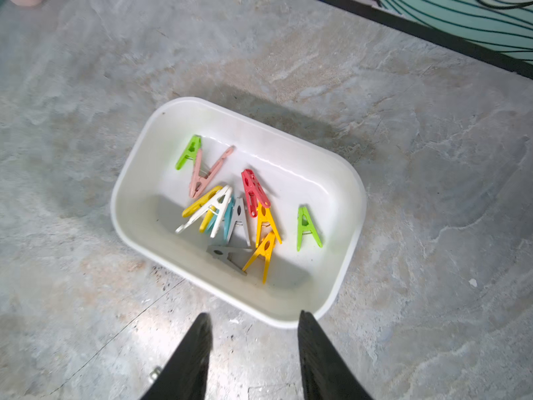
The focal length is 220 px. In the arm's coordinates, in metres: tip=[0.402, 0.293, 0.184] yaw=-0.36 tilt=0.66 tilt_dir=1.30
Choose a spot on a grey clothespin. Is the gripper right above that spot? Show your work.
Grey clothespin: pixel (220, 252)
Where the gripper would land: (261, 274)
Gap right in the picture ≈ -0.050 m
Gap up in the picture ≈ 0.024 m
Picture right, in the arm's axes = (cos(yaw), sin(yaw)) = (cos(-0.36), sin(-0.36)) = (0.936, -0.352)
Picture up, in the arm's axes = (-sin(yaw), cos(yaw)) = (0.352, 0.936)
Move = gap right × picture right + gap up × picture up = -0.050 × (0.936, -0.352) + 0.024 × (0.352, 0.936) = (-0.038, 0.040) m
Goal = tip + move = (0.402, 0.293) + (-0.038, 0.040) = (0.364, 0.333) m
Distance to move = √((-0.038)² + 0.040²) = 0.055 m
Lined up (within 0.02 m)? 0.055 ≥ 0.02, so no
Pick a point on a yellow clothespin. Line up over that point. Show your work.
Yellow clothespin: pixel (265, 250)
Where the gripper would land: (261, 274)
Gap right in the picture ≈ 0.004 m
Gap up in the picture ≈ 0.025 m
Picture right, in the arm's axes = (cos(yaw), sin(yaw)) = (cos(-0.36), sin(-0.36)) = (0.936, -0.352)
Picture up, in the arm's axes = (-sin(yaw), cos(yaw)) = (0.352, 0.936)
Move = gap right × picture right + gap up × picture up = 0.004 × (0.936, -0.352) + 0.025 × (0.352, 0.936) = (0.013, 0.022) m
Goal = tip + move = (0.402, 0.293) + (0.013, 0.022) = (0.415, 0.315) m
Distance to move = √(0.013² + 0.022²) = 0.026 m
Lined up before moving (within 0.02 m)? 0.026 ≥ 0.02, so no
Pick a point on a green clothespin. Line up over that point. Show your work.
Green clothespin: pixel (304, 222)
Where the gripper would land: (261, 274)
Gap right in the picture ≈ 0.053 m
Gap up in the picture ≈ 0.057 m
Picture right, in the arm's axes = (cos(yaw), sin(yaw)) = (cos(-0.36), sin(-0.36)) = (0.936, -0.352)
Picture up, in the arm's axes = (-sin(yaw), cos(yaw)) = (0.352, 0.936)
Move = gap right × picture right + gap up × picture up = 0.053 × (0.936, -0.352) + 0.057 × (0.352, 0.936) = (0.070, 0.035) m
Goal = tip + move = (0.402, 0.293) + (0.070, 0.035) = (0.472, 0.328) m
Distance to move = √(0.070² + 0.035²) = 0.078 m
Lined up before moving (within 0.02 m)? 0.078 ≥ 0.02, so no
